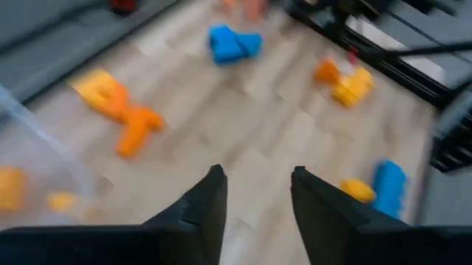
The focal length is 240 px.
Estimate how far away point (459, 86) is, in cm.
60.6
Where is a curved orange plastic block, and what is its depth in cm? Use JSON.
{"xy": [143, 121], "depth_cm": 42.8}
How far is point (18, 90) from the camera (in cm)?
42.4
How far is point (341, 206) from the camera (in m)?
0.068
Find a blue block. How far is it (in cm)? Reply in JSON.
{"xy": [249, 40], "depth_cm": 57.4}
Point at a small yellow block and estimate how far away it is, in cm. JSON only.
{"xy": [352, 187], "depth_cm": 46.0}
